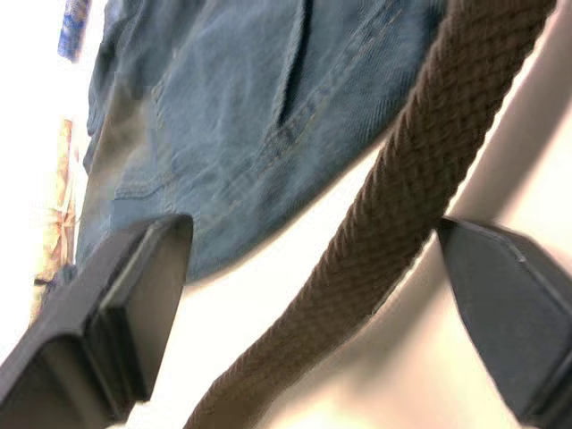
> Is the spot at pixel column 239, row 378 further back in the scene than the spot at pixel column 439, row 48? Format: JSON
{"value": true}
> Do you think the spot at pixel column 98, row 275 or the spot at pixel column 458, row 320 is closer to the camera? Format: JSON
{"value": "spot at pixel column 98, row 275"}
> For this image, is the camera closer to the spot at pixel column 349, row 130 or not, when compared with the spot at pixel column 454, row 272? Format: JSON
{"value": false}
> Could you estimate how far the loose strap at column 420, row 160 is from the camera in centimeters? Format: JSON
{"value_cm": 7.6}
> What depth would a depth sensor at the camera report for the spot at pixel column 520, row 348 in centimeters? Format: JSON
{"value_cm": 6.5}
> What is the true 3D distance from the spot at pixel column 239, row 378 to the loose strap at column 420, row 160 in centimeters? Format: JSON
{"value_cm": 9.0}
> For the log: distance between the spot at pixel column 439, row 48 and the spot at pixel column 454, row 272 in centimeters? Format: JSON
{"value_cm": 5.0}
